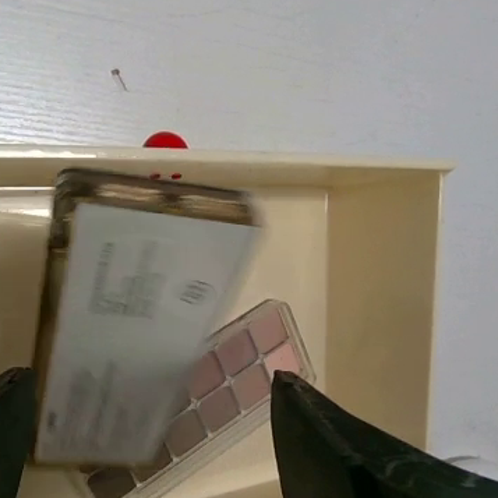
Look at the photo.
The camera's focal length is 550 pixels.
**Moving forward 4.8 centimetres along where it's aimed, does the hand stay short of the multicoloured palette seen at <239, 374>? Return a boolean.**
true

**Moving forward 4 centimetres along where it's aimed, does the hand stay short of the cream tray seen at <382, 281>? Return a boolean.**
true

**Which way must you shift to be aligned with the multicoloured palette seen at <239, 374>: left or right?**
right

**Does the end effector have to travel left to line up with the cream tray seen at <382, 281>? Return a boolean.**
false

